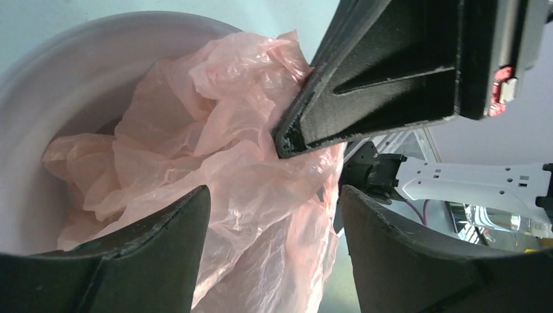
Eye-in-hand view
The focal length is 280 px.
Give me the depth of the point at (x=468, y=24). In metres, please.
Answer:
0.106 metres
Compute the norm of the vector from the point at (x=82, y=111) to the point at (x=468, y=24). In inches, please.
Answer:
9.3 inches
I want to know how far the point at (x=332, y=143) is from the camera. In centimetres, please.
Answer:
13.1 centimetres
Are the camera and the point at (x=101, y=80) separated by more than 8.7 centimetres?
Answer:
yep
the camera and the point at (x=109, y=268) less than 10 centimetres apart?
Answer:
yep
